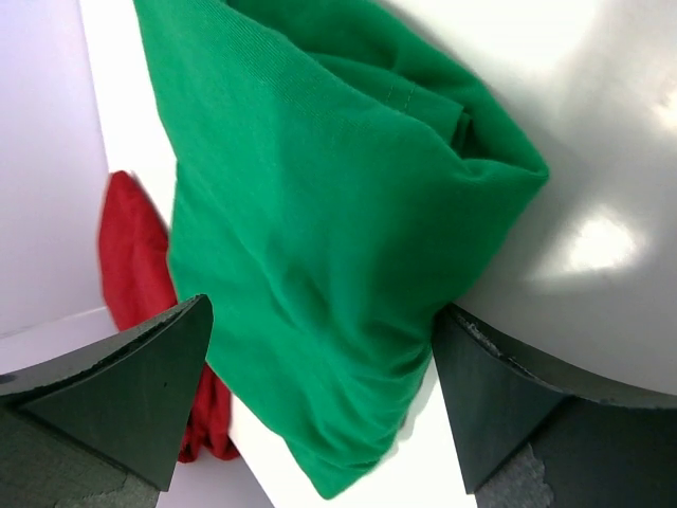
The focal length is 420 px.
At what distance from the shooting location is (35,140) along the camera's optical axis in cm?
43.0

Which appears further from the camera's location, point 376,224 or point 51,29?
point 51,29

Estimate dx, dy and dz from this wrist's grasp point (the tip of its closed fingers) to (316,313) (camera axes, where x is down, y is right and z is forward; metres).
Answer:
(0.003, -0.001, 0.003)

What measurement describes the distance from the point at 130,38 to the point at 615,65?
0.34 metres

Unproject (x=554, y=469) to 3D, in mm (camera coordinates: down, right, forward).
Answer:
(34, 35, 66)

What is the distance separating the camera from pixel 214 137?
0.575 feet

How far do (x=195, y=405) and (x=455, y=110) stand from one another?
1.192ft

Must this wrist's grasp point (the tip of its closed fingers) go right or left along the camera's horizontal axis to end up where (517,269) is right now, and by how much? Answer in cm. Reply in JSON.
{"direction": "right", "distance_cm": 5.9}

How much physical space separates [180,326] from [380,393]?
0.07m

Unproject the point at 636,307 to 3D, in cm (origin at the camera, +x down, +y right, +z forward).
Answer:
(1.2, 7.3, 10.0)

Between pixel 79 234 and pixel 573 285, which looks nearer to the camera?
pixel 573 285

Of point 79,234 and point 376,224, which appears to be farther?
point 79,234

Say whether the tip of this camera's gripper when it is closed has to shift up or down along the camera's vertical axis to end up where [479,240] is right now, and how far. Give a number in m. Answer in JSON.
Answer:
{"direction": "up", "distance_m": 0.022}

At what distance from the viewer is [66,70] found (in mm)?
415

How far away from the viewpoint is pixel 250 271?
0.21 metres

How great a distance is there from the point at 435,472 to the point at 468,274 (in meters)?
0.11

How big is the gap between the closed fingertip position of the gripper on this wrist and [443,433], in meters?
0.08

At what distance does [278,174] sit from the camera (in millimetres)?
138

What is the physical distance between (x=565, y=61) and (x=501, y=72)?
0.02 meters

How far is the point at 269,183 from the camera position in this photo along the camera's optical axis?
14.7cm

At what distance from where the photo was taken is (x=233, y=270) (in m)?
0.22

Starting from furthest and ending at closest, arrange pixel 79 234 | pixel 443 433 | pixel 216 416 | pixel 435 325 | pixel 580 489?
pixel 79 234, pixel 216 416, pixel 443 433, pixel 435 325, pixel 580 489

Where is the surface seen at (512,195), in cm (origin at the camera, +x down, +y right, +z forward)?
(-1.5, 4.4, 10.3)

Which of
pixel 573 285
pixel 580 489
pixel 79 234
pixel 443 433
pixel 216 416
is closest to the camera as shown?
pixel 580 489

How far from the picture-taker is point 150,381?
0.331ft

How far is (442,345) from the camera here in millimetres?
136

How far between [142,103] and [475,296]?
1.035 feet
